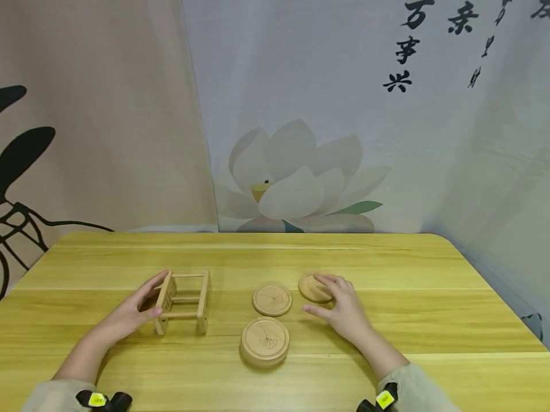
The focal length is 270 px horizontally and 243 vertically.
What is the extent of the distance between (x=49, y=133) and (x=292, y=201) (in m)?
0.526

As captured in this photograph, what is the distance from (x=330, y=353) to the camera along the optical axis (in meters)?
0.461

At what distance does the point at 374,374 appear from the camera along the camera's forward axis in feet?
1.389

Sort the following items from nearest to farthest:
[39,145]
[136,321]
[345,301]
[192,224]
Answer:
1. [136,321]
2. [345,301]
3. [39,145]
4. [192,224]

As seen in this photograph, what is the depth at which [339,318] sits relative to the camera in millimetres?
460

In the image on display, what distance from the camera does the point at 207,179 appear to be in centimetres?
59.6

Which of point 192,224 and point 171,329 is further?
point 192,224

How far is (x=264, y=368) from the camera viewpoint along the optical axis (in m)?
0.423

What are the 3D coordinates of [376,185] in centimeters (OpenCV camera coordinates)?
(23.6, -5.5, 65.6)

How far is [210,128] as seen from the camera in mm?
527

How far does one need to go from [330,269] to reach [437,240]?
0.316 metres

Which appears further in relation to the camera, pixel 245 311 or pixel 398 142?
pixel 398 142

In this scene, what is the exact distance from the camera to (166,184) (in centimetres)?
59.9

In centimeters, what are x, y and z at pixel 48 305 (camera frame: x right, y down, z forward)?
(-42.4, 20.7, 49.3)

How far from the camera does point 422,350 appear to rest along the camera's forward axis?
46.4cm

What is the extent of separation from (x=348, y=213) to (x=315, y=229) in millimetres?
95

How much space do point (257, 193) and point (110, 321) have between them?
396 mm

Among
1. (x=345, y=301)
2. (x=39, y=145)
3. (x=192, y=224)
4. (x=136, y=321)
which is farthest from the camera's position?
(x=192, y=224)

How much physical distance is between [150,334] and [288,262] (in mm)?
315

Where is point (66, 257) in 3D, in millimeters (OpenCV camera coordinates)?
(-470, 127, 595)

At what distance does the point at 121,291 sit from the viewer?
1.788 feet

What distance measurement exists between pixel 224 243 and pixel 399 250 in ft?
1.409

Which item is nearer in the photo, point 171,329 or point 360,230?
point 171,329
